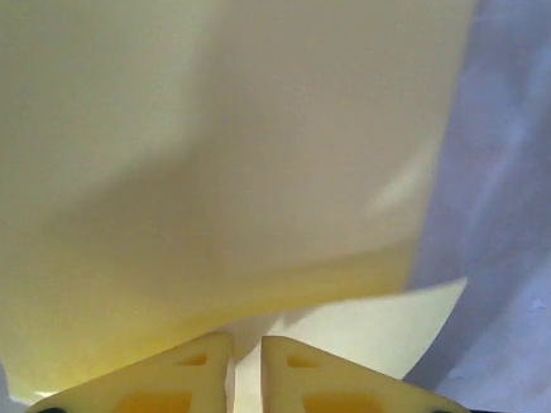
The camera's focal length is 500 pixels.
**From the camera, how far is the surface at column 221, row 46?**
8.1 cm.

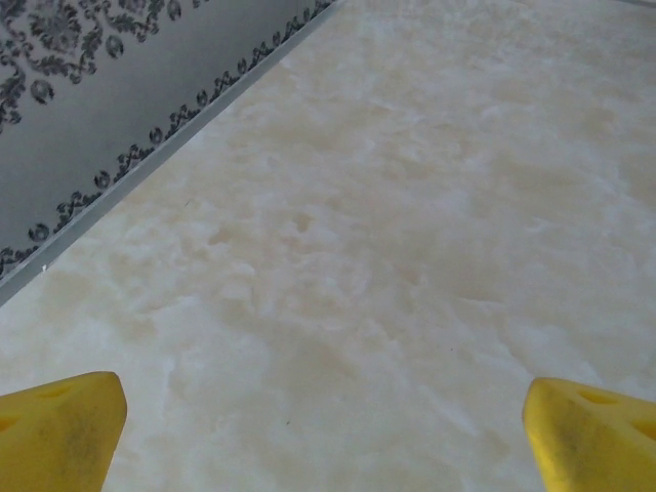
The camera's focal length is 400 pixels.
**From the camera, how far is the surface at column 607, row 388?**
18.2 cm.

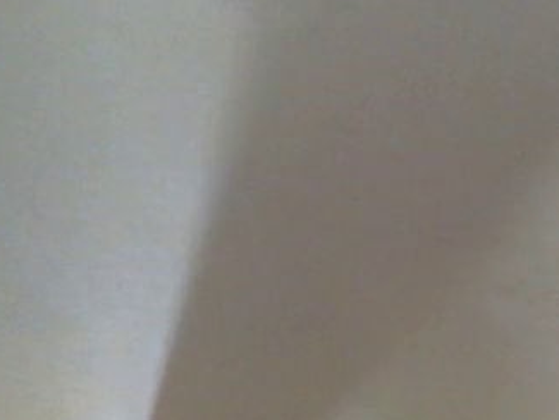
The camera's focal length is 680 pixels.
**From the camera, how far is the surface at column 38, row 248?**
8.5 cm.

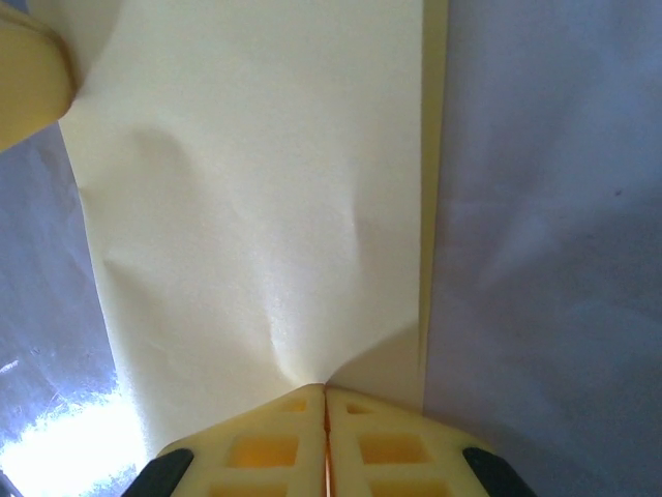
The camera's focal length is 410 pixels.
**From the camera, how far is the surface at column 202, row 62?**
7.5 cm.

